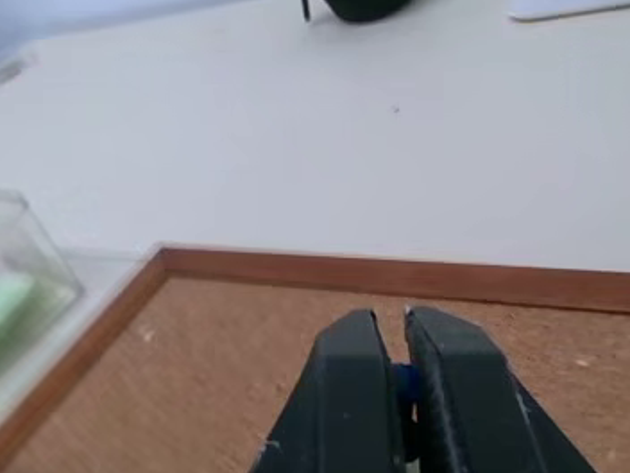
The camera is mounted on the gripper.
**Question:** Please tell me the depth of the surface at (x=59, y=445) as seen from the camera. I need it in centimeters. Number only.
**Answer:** 25.3

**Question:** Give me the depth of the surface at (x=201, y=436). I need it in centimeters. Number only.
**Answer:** 23.2

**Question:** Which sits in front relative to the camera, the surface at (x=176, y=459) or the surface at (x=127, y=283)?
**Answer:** surface at (x=176, y=459)

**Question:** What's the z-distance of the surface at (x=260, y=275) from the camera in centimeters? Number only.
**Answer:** 29.3

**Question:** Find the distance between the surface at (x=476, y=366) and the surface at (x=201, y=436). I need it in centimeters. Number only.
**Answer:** 17.2

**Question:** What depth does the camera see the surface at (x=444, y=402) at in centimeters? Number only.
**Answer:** 7.3

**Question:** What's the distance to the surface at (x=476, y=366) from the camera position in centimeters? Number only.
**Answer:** 7.7

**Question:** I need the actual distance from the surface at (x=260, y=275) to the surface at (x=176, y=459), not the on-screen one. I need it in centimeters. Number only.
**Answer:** 9.0

